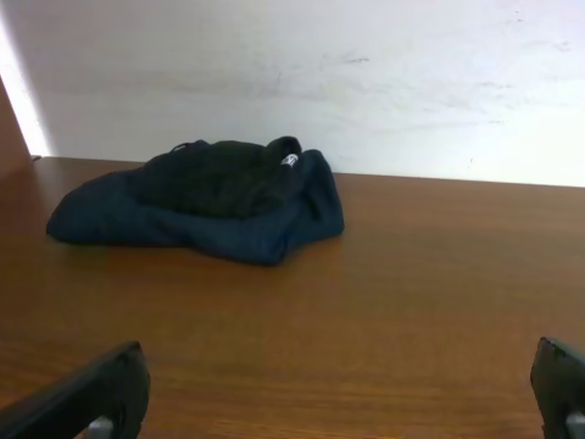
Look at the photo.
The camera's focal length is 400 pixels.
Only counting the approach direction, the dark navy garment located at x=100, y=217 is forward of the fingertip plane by 29.9 cm.
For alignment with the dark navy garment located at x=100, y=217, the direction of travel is left.
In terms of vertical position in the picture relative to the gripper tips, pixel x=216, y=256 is further up.
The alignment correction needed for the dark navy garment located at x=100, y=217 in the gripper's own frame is 25.4 cm to the left and 10.7 cm down.
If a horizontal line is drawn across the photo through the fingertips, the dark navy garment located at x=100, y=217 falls above it.
